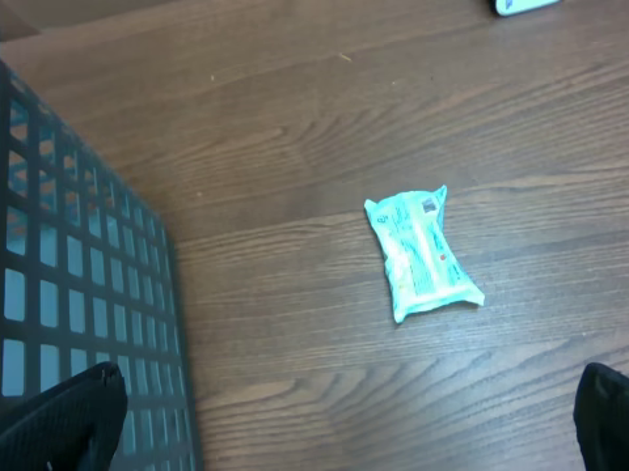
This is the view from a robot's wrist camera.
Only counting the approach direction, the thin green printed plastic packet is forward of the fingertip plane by 259 mm.
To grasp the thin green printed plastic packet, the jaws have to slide right.
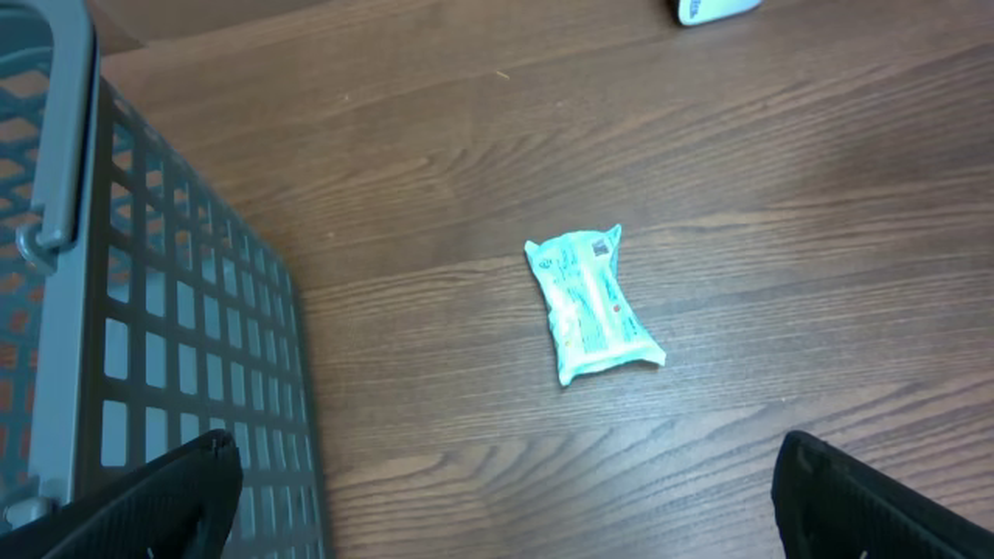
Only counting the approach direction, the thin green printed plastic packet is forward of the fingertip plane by 260 mm.
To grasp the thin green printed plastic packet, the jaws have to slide right.
